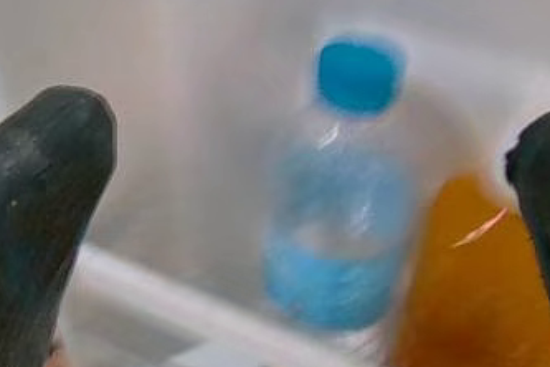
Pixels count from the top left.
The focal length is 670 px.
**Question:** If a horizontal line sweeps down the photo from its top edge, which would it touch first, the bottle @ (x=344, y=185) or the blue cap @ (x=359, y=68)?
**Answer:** the blue cap

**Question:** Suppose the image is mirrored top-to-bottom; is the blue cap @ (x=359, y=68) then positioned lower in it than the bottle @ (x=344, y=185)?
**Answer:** yes

